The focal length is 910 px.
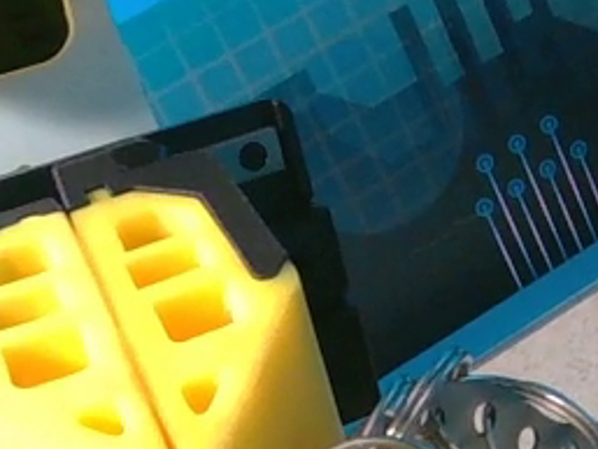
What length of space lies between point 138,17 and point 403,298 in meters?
0.363

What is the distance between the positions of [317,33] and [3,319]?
70.0 centimetres

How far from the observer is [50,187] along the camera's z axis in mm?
160

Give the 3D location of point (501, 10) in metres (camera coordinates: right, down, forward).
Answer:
(0.184, -0.196, 0.845)

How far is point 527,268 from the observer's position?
92.0cm

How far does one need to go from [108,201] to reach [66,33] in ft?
0.111

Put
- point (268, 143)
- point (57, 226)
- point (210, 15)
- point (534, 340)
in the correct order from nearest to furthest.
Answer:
point (57, 226)
point (268, 143)
point (210, 15)
point (534, 340)

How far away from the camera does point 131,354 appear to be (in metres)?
0.112

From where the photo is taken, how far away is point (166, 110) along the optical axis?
0.772 m

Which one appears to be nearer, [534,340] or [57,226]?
[57,226]

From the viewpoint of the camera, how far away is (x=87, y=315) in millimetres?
118

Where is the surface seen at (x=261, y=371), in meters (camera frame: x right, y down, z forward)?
(-0.005, 0.017, 0.109)

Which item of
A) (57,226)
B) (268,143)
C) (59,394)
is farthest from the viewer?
(268,143)

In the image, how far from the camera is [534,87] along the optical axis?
0.874 m

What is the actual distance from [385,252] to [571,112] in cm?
22.5

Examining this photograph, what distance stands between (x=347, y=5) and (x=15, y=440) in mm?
736

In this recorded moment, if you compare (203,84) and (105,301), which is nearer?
(105,301)

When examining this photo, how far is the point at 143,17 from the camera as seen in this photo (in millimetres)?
748

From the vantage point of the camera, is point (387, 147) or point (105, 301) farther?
point (387, 147)

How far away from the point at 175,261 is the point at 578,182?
0.836 m

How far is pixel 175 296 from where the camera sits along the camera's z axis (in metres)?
0.121

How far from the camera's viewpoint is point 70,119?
6.86 inches

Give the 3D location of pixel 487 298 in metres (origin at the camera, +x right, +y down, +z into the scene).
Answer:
(0.185, 0.073, 0.915)
